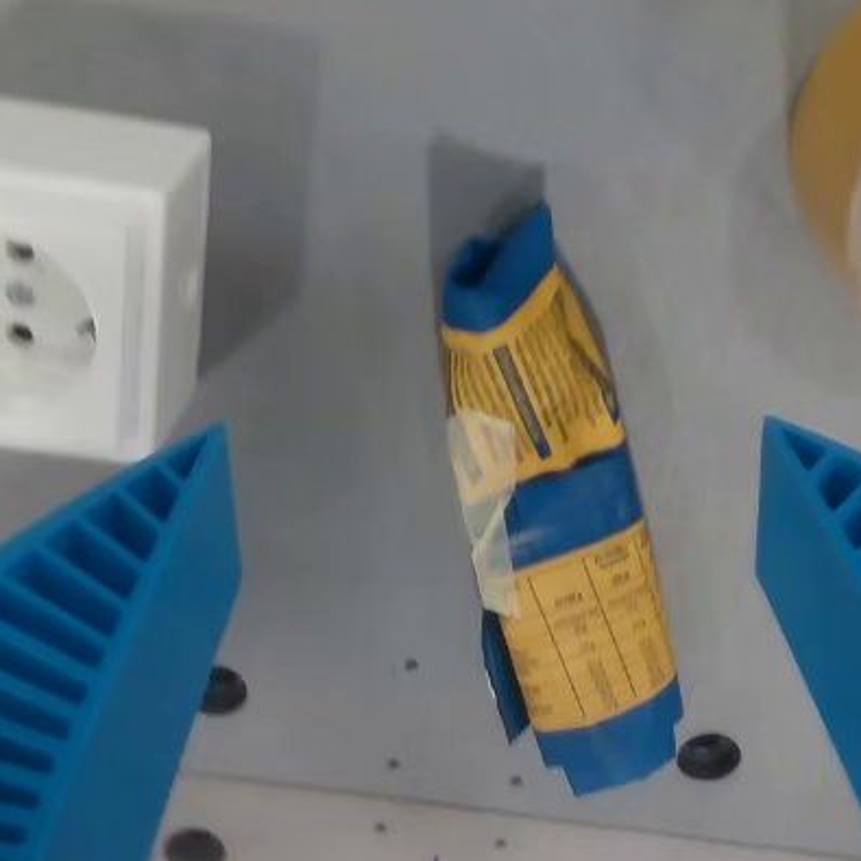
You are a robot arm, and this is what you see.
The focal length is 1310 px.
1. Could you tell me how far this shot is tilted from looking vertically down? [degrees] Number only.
27
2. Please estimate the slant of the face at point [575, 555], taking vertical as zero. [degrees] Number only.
82
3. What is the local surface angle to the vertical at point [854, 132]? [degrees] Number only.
1
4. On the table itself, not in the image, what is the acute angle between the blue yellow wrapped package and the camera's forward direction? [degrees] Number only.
17
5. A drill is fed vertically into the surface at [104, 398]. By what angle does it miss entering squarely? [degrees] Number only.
8
